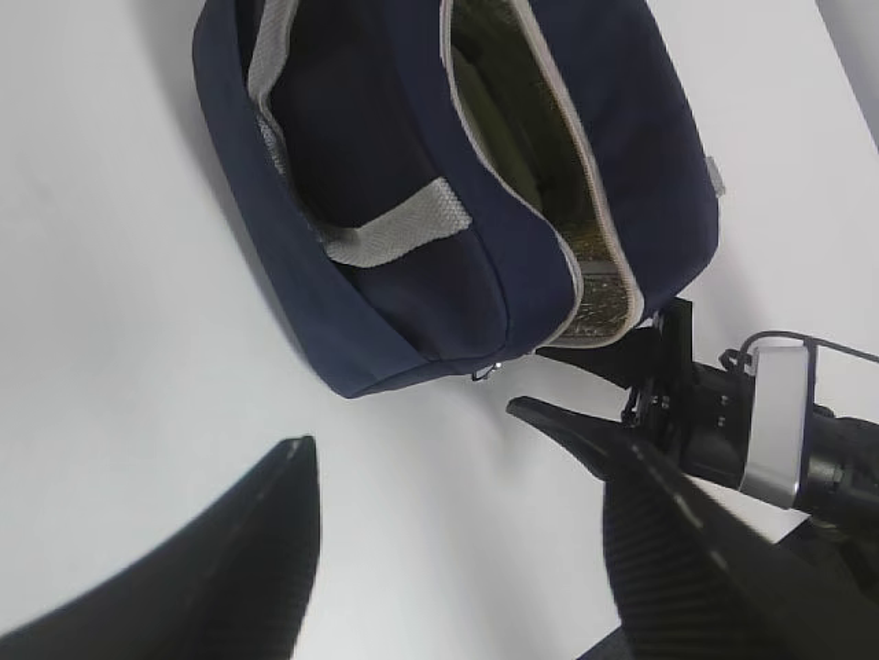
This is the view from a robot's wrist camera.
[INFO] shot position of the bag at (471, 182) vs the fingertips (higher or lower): Higher.
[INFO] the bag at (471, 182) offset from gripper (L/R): Right: 0.8 cm.
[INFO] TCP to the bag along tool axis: 15.1 cm.
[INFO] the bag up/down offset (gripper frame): Up: 3.0 cm.
